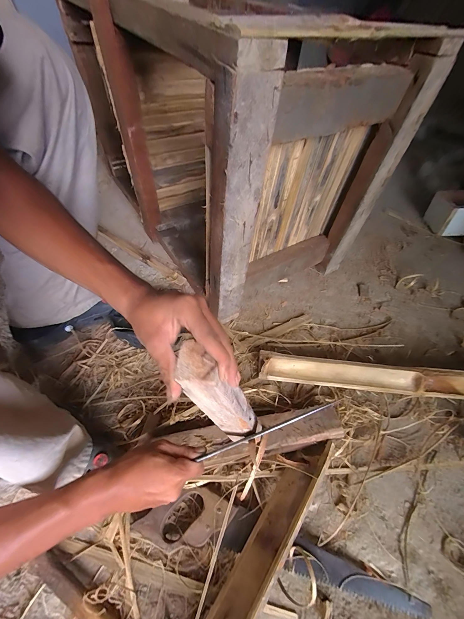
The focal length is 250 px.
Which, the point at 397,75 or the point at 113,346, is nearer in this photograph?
the point at 397,75

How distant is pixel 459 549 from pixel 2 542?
590 millimetres

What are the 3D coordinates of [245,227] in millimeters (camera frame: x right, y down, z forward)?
(23, -129, 408)

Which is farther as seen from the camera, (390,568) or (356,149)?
(356,149)

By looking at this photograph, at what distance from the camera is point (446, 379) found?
480mm

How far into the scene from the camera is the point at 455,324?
25.12 inches

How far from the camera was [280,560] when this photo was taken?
0.31 metres

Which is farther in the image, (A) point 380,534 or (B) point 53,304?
(B) point 53,304

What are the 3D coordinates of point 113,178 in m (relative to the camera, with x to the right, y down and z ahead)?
(-0.417, -0.460, 0.921)

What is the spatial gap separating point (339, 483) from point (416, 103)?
651 mm

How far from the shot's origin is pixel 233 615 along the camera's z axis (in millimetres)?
306

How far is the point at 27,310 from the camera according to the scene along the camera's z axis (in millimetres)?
484

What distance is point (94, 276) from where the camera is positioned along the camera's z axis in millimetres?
280

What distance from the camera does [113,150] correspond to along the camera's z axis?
2.823 feet

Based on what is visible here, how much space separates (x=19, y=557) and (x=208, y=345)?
0.27 m

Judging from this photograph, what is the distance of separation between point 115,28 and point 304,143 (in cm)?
37.0

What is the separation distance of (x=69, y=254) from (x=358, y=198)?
0.56m

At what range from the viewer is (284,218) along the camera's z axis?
1.778 feet

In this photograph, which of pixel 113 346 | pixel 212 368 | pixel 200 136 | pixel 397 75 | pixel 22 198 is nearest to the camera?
pixel 212 368

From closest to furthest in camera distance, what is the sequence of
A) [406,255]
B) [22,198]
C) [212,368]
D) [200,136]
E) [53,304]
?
[212,368] < [22,198] < [53,304] < [200,136] < [406,255]

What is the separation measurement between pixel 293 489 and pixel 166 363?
12.70 inches

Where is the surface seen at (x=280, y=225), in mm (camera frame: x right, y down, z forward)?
(107, -180, 553)

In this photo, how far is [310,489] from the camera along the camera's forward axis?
0.36 meters
